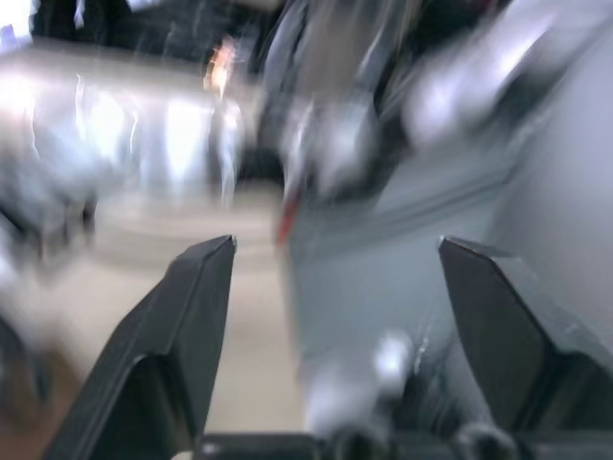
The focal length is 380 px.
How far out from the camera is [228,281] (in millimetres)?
95

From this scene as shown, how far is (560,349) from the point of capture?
6.1cm

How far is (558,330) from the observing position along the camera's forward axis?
0.06 m

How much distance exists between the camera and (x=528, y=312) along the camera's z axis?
0.219 feet

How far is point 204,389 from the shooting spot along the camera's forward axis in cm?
7.1

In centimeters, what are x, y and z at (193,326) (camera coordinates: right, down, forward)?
(-2.0, 1.7, 6.8)

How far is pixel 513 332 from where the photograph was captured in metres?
0.07

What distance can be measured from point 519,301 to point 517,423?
0.072 feet

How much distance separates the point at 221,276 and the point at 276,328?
0.928 ft

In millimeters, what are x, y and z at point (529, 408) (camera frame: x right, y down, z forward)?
(39, 31, 66)

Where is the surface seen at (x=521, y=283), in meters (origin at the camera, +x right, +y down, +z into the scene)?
(0.041, 0.010, 0.072)

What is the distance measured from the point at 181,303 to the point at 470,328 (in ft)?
0.21

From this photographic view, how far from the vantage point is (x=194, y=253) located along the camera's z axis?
0.271 feet

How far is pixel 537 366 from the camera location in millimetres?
64

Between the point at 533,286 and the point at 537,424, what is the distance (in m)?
0.02

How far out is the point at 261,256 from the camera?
0.42 metres

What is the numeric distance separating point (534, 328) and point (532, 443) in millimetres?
21
